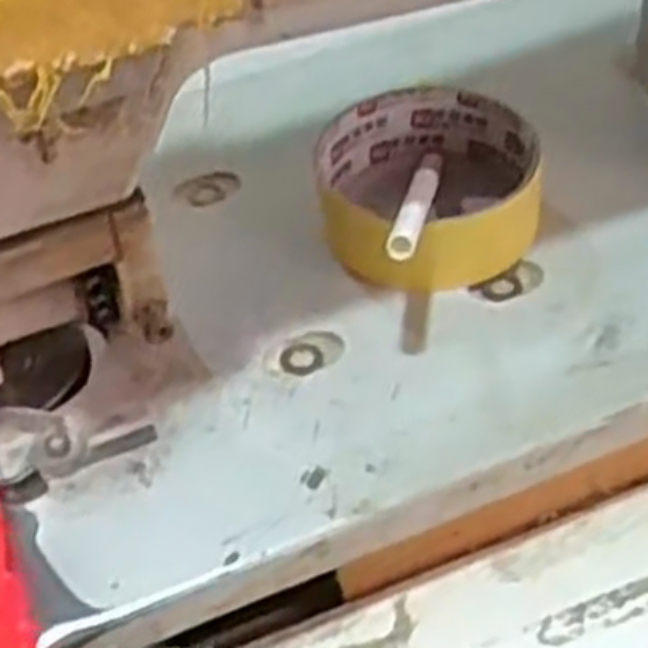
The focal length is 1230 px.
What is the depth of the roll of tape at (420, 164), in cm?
44.4
